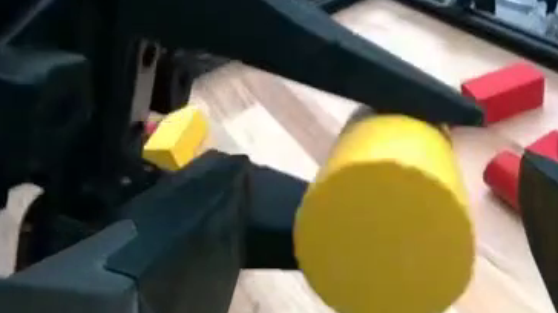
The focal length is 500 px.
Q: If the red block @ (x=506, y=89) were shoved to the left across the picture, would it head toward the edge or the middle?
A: the middle
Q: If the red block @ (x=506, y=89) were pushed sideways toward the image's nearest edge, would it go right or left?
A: right
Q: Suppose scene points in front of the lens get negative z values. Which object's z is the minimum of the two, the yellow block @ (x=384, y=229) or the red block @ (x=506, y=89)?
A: the red block
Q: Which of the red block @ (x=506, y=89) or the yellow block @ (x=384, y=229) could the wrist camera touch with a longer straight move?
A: the red block
